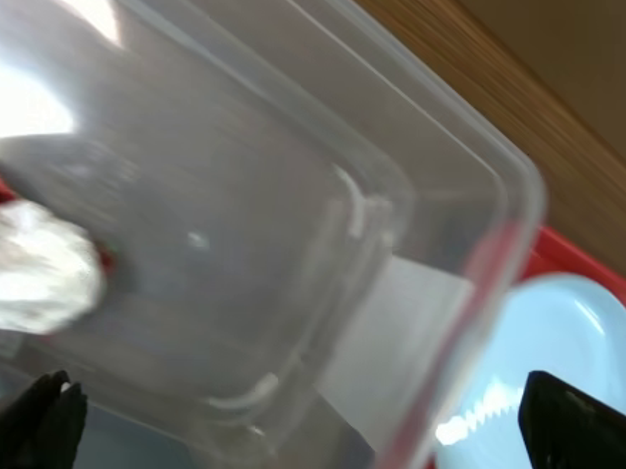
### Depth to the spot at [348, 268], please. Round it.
27 cm.

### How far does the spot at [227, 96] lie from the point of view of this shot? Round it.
24 cm.

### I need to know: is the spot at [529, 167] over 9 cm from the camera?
Yes.

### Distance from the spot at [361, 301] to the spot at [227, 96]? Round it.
13 cm.

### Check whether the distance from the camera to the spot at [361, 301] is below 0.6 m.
Yes.

